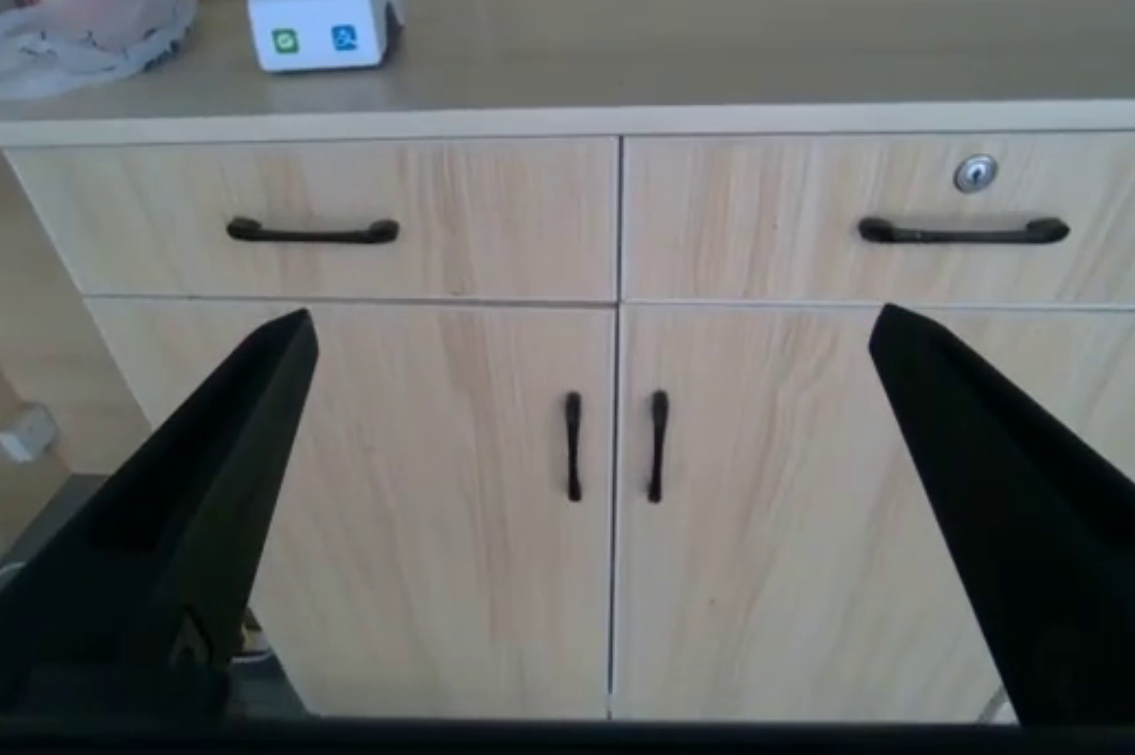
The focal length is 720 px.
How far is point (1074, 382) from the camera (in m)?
0.534
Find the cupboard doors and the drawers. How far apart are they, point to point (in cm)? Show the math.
Cupboard doors: pixel (769, 492), depth ≈ 63.3 cm
Drawers: pixel (315, 216), depth ≈ 48.1 cm
Difference in the image plane ≈ 41.1 cm
Depth difference = 63.3 - 48.1 = 15.2 cm
Total distance = √(difference in the image plane² + depth difference²) = √(41.1² + 15.2²) = 43.8 cm
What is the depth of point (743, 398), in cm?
56.4
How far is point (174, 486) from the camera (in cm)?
8.3
